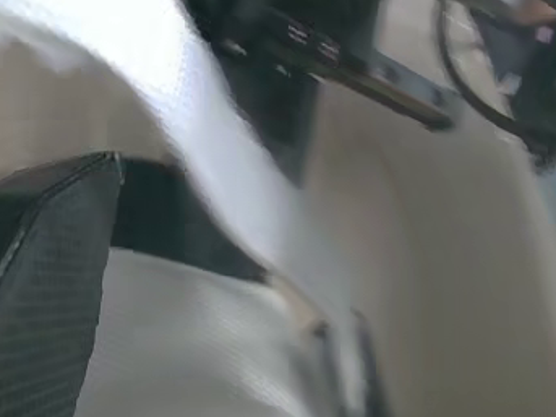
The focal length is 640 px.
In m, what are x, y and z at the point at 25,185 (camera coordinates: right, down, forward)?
(-0.031, -0.003, 0.079)

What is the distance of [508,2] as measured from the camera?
0.12 meters

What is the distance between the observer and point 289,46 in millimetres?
147

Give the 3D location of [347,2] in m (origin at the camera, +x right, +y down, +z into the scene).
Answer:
(0.017, -0.050, 0.152)

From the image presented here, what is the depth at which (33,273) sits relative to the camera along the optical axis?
0.07 m

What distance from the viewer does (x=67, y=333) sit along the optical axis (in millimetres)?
82

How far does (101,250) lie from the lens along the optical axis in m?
0.10

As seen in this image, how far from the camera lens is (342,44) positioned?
0.500 feet

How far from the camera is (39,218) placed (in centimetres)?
7.2

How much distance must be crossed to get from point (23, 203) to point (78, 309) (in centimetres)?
1.9

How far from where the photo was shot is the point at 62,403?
0.266 ft

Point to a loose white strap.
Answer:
(94, 33)

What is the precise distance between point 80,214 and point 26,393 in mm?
24
